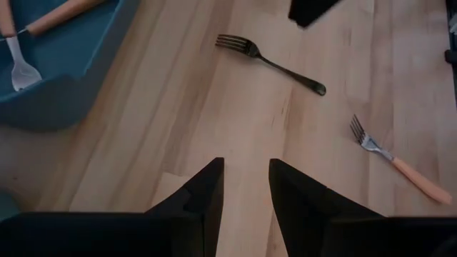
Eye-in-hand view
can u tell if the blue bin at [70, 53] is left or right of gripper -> Left
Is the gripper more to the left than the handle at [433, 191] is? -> Yes
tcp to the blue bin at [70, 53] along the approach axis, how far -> 16.2 cm
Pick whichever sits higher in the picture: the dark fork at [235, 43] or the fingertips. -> The dark fork at [235, 43]
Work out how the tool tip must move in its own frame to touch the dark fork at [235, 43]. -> 0.3 cm left / 6.0 cm up / 23.4 cm forward
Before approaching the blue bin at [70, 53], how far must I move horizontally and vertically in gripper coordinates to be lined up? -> 18.2 cm left / 5.0 cm up
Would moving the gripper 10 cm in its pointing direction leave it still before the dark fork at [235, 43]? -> Yes
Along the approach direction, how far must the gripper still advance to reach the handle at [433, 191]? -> 19.6 cm
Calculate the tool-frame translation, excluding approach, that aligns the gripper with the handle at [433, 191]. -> 29.5 cm right / 14.7 cm down
